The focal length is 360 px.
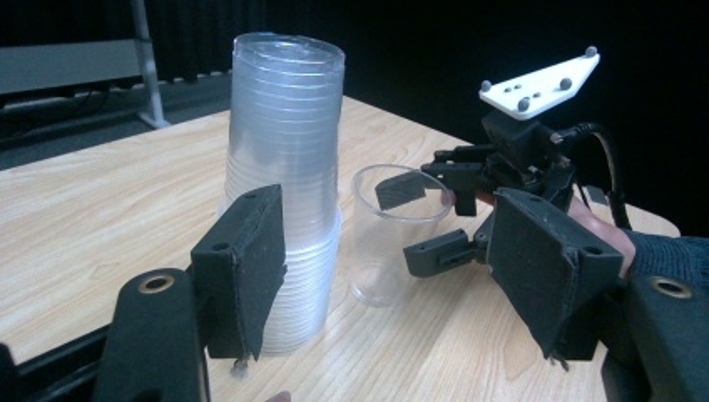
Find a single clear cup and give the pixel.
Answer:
(393, 240)

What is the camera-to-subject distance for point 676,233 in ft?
1.438

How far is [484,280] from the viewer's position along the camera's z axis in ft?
1.064

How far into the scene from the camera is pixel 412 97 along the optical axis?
3.338 ft

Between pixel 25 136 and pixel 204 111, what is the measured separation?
757 millimetres

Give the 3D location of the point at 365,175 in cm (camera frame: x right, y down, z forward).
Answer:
(0.8, -1.9, 26.9)

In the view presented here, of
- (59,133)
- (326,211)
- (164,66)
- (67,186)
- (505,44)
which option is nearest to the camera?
(326,211)

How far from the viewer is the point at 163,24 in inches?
79.80

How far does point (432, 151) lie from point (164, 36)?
212.8 cm

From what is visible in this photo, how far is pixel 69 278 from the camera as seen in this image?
262mm

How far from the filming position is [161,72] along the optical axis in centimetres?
215.0

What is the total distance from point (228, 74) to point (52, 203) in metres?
2.449

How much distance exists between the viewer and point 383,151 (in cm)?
51.7

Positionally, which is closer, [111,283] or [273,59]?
[273,59]

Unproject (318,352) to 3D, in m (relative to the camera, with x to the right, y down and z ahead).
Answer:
(-0.024, 0.101, 0.244)

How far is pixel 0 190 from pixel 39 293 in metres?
0.153

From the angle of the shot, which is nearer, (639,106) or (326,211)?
(326,211)

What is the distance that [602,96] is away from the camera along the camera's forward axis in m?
0.704
